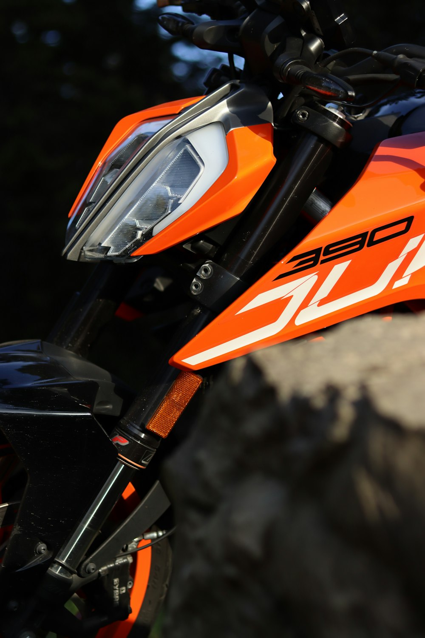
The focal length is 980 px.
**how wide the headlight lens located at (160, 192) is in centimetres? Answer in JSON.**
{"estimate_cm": 7}

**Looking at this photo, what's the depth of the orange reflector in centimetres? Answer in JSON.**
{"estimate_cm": 124}

